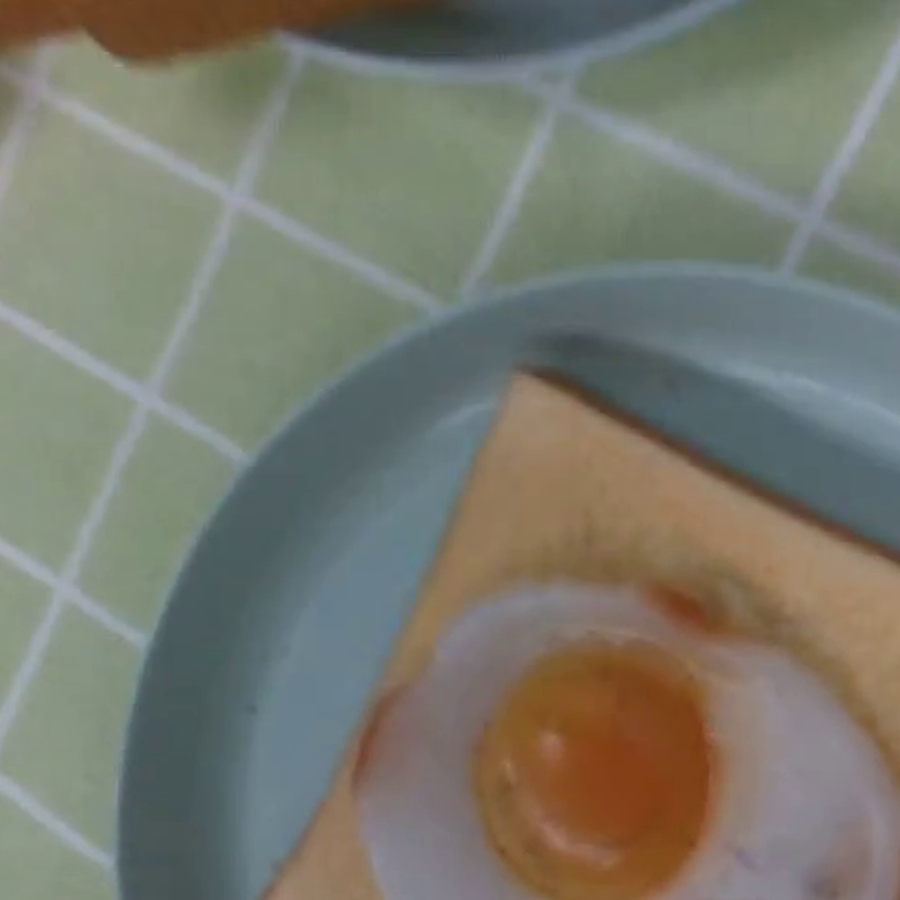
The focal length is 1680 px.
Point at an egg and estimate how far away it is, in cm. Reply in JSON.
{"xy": [621, 769], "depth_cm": 25.7}
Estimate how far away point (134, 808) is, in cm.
29.6
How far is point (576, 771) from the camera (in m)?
0.26
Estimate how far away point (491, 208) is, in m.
0.29
